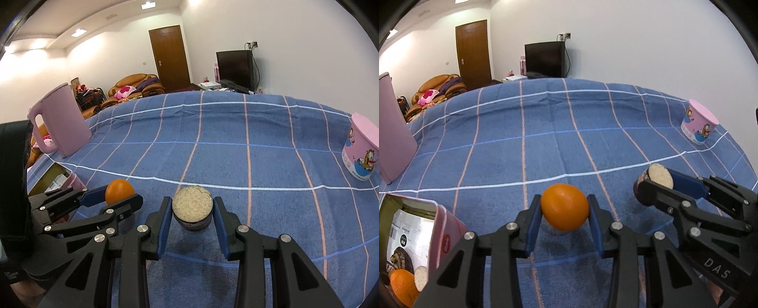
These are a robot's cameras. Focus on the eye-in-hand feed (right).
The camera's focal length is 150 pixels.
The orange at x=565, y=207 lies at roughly 9.7 centimetres from the camera.
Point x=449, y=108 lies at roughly 22.5 centimetres from the camera.
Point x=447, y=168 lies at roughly 16.9 centimetres from the camera.
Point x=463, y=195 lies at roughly 14.2 centimetres from the camera.
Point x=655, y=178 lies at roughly 11.1 centimetres from the camera.
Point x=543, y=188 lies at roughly 15.8 centimetres from the camera.
